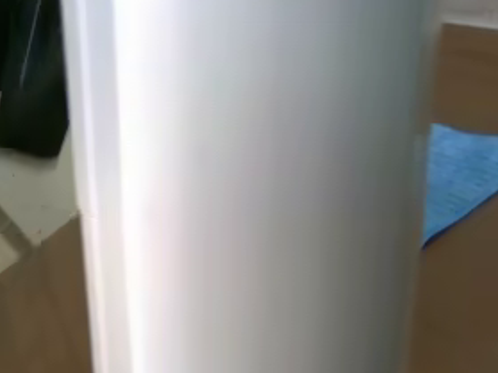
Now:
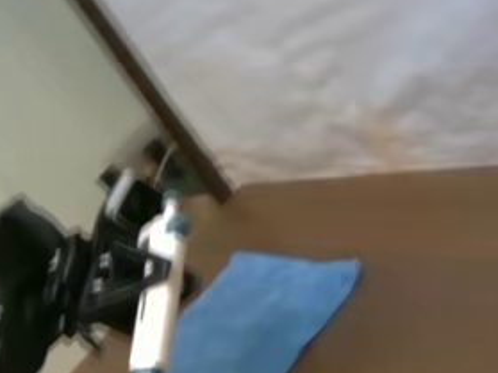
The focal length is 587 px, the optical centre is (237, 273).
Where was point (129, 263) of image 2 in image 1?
moved
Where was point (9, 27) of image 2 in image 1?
out of view
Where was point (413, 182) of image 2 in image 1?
out of view
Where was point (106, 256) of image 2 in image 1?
moved
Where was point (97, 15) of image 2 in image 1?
out of view
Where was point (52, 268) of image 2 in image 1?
moved
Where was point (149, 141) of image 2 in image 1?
out of view
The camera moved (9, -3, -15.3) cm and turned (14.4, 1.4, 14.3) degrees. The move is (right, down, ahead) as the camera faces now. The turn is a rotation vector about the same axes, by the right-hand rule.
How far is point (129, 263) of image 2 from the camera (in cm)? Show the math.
Match in image 1: it moved, so can't triangulate
Estimated depth ≈ 45.1 cm
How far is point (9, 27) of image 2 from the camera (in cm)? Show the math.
Match in image 1: out of view, so can't triangulate
Estimated depth ≈ 170.1 cm
